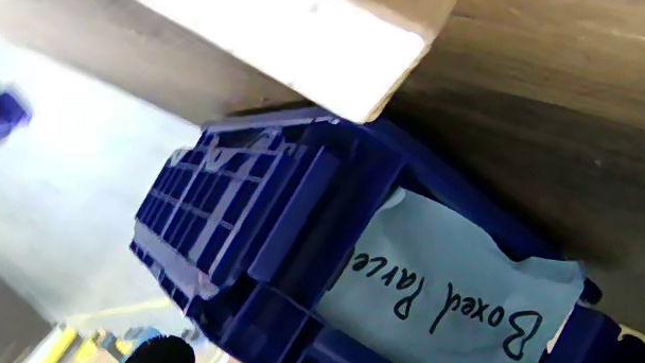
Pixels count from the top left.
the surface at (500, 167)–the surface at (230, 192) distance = 6.0 inches
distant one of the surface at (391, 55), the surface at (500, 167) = The surface at (500, 167)
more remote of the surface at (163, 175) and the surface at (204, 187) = The surface at (163, 175)
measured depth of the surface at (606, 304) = 15.6 inches
